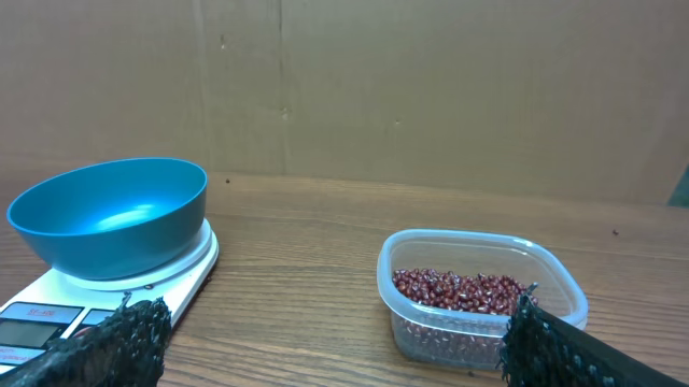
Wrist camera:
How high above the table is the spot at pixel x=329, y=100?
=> approximately 13.9 centimeters
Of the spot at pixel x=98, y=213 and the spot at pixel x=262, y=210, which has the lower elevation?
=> the spot at pixel x=262, y=210
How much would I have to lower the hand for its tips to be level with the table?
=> approximately 18.4 centimeters
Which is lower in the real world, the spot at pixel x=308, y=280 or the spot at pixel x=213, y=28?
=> the spot at pixel x=308, y=280
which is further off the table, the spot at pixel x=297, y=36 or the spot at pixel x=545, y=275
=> the spot at pixel x=297, y=36
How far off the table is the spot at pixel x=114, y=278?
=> approximately 4.5 centimeters
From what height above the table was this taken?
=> approximately 25.6 centimeters
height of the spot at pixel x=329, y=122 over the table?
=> approximately 10.3 centimeters
